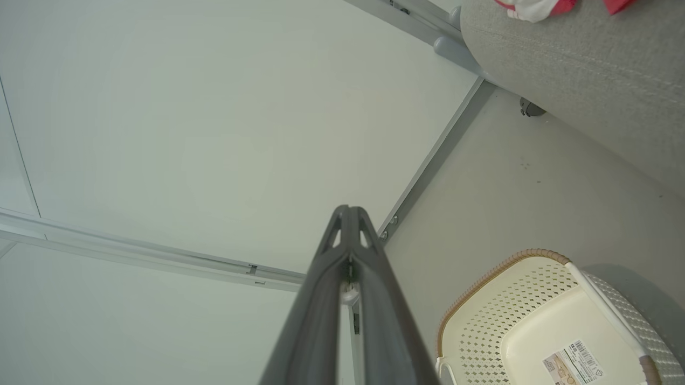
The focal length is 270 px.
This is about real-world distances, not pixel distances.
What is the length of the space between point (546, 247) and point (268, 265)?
36.76 inches

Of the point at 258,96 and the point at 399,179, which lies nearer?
the point at 258,96

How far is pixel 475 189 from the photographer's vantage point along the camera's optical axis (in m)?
0.711

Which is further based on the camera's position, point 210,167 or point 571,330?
point 210,167

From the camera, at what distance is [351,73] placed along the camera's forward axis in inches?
26.89

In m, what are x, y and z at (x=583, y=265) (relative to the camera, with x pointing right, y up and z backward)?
(0.406, -0.123, -0.434)

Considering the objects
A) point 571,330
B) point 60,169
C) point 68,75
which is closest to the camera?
point 571,330

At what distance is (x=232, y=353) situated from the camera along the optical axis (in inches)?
30.71

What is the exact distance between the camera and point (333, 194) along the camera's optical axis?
90.1 centimetres

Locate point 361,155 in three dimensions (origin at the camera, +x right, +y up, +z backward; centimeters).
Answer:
(6.1, 11.3, -82.3)

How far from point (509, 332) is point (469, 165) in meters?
0.435

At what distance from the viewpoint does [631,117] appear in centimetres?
18.0

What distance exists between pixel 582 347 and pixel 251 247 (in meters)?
0.959

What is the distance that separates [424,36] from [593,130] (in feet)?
1.677

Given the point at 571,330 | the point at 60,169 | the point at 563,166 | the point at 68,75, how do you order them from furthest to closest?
the point at 60,169 > the point at 68,75 > the point at 563,166 > the point at 571,330

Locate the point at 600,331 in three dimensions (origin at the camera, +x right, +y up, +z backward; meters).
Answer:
(0.386, -0.209, -0.379)

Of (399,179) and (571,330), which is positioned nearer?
(571,330)

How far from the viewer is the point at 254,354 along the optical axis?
2.634 ft

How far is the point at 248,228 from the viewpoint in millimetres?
966

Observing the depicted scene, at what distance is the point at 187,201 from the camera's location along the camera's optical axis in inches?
34.55

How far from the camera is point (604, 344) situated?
1.215 ft

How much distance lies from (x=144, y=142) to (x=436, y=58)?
0.840 metres

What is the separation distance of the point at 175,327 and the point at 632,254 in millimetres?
1061
